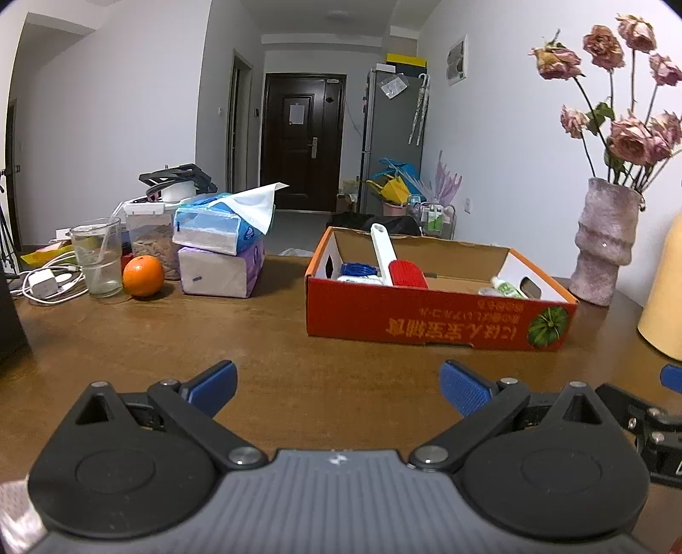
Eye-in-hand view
- estimated depth of the red lint brush at [400, 268] (inches): 16.4
- nearer item, the desk at [273, 341] vs point [144, 377]: point [144, 377]
- farther object (point [92, 279] | point [331, 374]): point [92, 279]
- point [177, 62] z-depth (inches): 76.2
- more remote of point [164, 387] and point [259, 424]: point [259, 424]
- point [556, 252] observed depth (inches): 37.7
